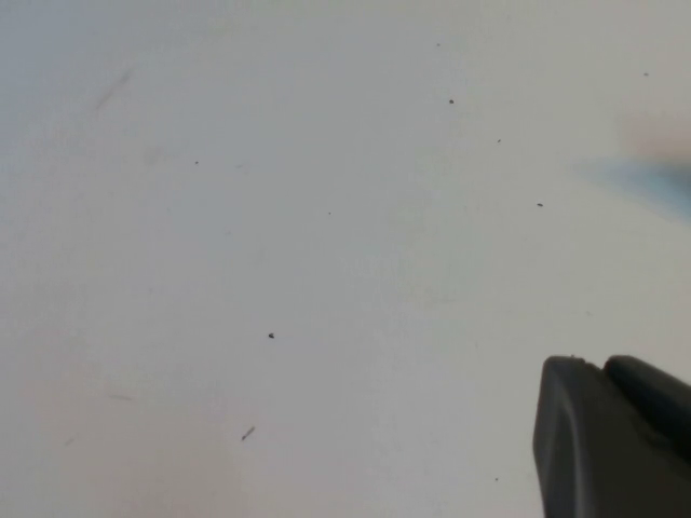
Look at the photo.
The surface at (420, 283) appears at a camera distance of 311mm.
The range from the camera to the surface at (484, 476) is 241mm.
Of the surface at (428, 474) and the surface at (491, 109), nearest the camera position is the surface at (428, 474).
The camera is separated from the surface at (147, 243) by 340mm.
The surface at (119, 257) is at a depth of 335mm.
